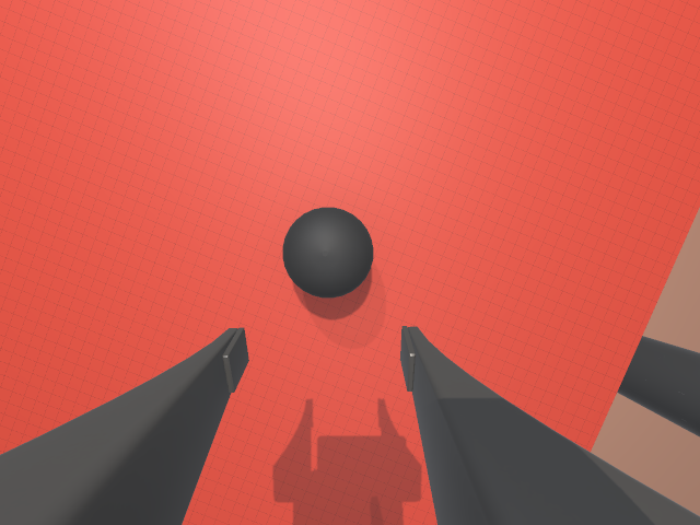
(1) So how far away from us is the spot at (248, 398) in this picture (m)? No need to be exact.
Solution: 0.28
(2) Depth-wise, which is further back, the ball at (327, 252) or the spot at (168, 141)?
Solution: spot at (168, 141)
(3) which of the spot at (167, 272) and the spot at (649, 473) does the camera see from farther away
Solution: spot at (649, 473)
(4) Find the real distance, not the image one, between the spot at (167, 272) and the ball at (327, 252). Report lengths in m. No need to be exact.
Solution: 0.16
(5) depth from camera for the spot at (319, 483)
Report lengths in m. No need to be exact.
Solution: 0.28
(6) what's the real distance the spot at (319, 483) to the spot at (649, 473)
Report lengths in m. No need to be exact.
Solution: 1.42
